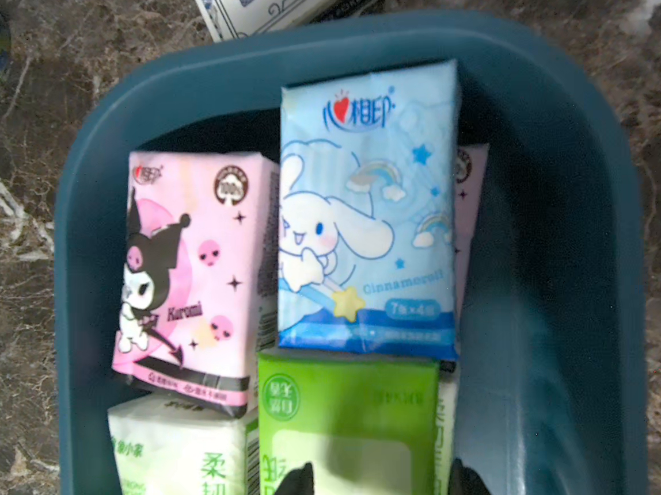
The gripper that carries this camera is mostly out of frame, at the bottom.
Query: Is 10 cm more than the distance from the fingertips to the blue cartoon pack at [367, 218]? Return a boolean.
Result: true
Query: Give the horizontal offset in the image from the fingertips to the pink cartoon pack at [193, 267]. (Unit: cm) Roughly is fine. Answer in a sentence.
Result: To be in line with the pink cartoon pack at [193, 267], the fingertips should slide 6 cm to the left.
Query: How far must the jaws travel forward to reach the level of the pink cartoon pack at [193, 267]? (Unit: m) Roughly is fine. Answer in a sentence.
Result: In the gripper's forward direction, the gap from the tips to the pink cartoon pack at [193, 267] measures 0.04 m.
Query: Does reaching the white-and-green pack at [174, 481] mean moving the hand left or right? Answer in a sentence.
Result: To bring the tool in line with the white-and-green pack at [174, 481], nudge it left.
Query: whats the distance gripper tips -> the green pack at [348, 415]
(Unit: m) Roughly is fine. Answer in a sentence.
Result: Right now, the green pack at [348, 415] is 0.02 m from the gripper tips.
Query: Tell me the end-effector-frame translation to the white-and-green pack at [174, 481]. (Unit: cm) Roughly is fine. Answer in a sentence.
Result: The TCP reaches the white-and-green pack at [174, 481] after a tool-frame translation of 6 cm to the left, 2 cm down and 2 cm forward.
